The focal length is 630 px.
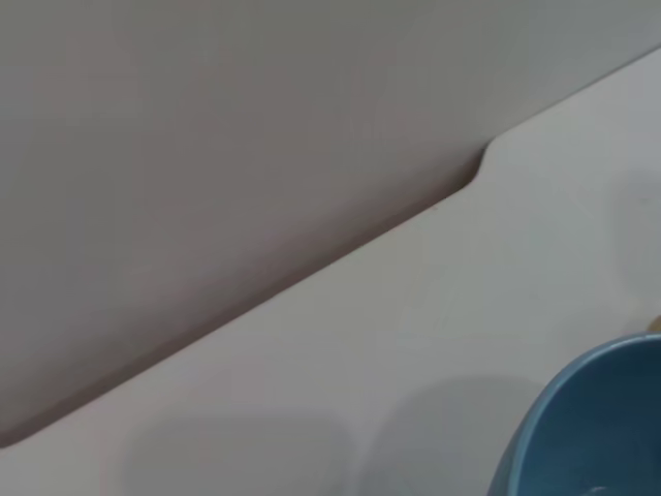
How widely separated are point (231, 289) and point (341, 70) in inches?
5.75

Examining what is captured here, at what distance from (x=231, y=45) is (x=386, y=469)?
205 mm

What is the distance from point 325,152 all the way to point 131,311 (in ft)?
0.443

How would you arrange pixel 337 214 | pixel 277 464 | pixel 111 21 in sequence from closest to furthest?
pixel 111 21 → pixel 277 464 → pixel 337 214

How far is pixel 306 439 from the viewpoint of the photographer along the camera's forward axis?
31.1 cm

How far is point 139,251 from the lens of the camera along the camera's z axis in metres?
0.309

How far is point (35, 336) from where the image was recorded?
0.999 feet

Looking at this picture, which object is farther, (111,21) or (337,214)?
(337,214)

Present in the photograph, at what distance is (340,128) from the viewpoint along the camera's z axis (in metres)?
0.341

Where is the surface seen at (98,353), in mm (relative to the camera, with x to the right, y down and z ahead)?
(-122, 56, 343)

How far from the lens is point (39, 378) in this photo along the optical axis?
1.073 feet

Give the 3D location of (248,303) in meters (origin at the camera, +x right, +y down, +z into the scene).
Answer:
(-0.048, 0.034, 0.401)

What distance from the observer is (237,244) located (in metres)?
0.353

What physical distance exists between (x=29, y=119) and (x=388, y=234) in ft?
0.748

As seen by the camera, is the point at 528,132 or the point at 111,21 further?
the point at 528,132

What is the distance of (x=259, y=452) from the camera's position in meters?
0.307

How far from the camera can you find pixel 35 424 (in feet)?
1.142
